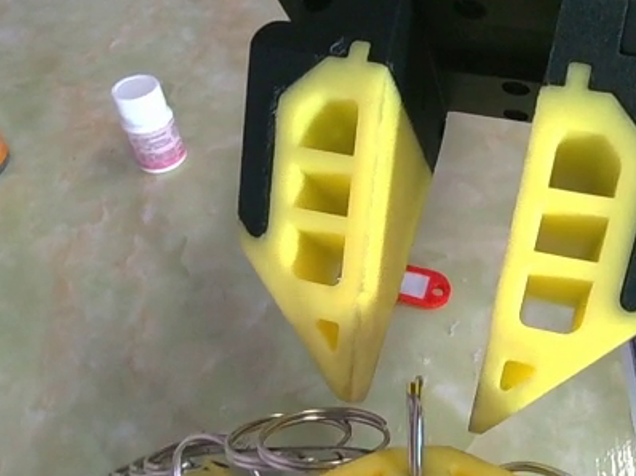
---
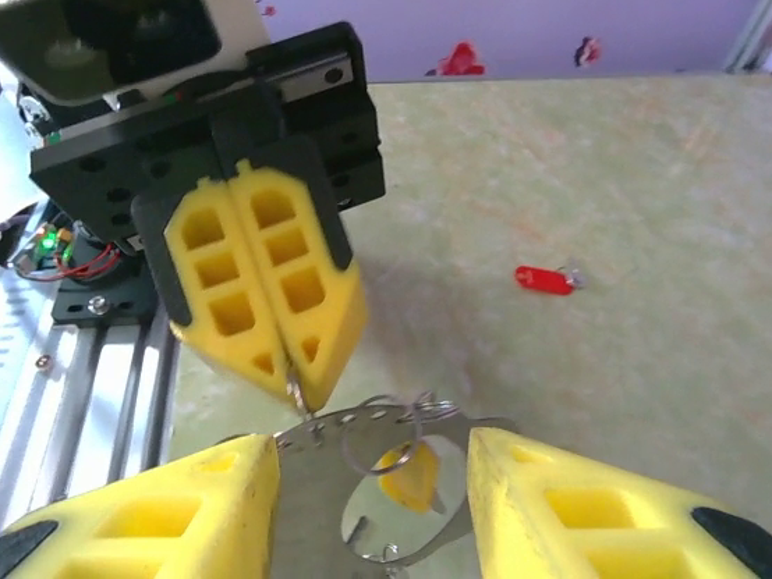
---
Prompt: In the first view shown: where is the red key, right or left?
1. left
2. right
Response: 2.

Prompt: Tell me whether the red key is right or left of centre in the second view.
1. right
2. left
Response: 1.

